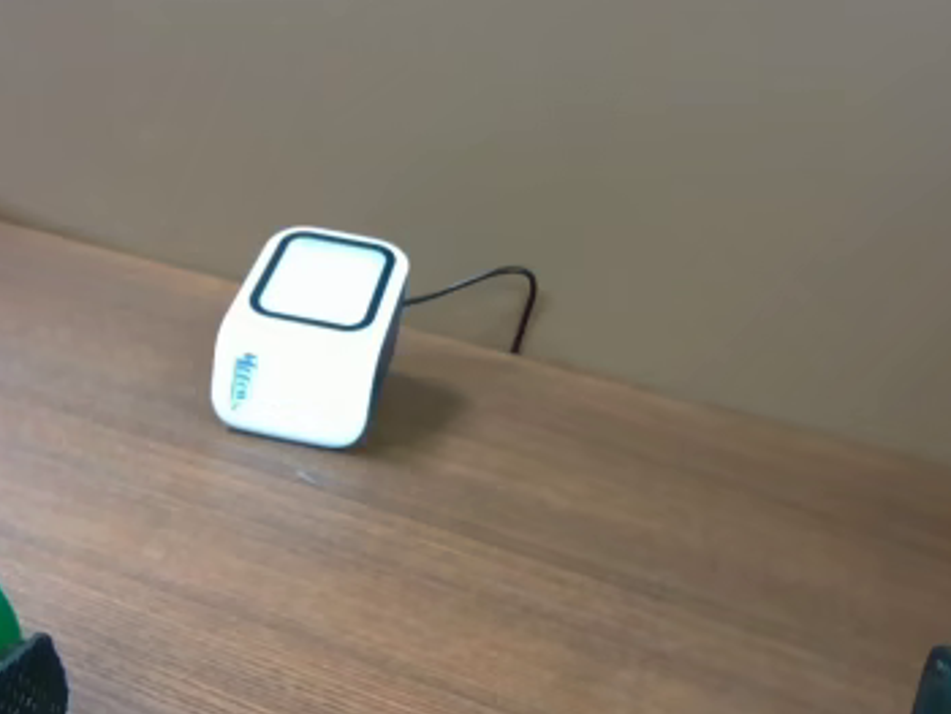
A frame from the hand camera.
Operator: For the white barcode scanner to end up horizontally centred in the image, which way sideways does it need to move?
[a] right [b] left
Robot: a
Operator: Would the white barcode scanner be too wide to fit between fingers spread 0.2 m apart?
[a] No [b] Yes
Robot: a
